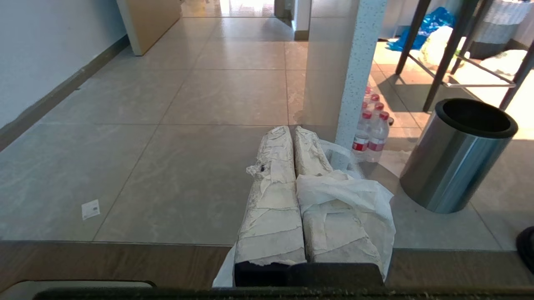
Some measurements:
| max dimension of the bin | 37.6 centimeters |
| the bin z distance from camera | 76.6 centimeters |
